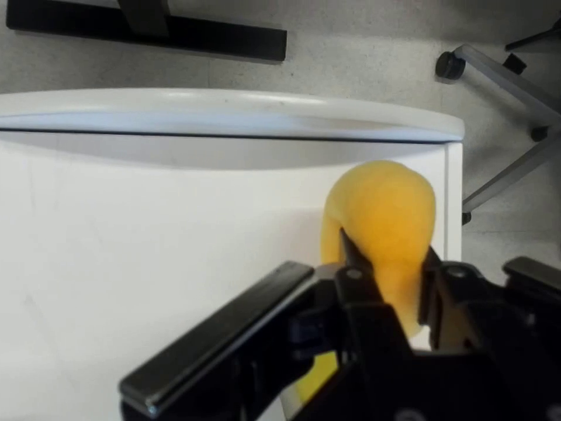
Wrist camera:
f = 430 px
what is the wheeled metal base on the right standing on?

the grey floor

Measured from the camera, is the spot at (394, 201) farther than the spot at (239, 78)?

no

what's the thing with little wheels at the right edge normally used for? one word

sitting

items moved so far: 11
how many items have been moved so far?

11 items have been moved so far.

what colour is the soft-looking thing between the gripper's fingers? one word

yellow

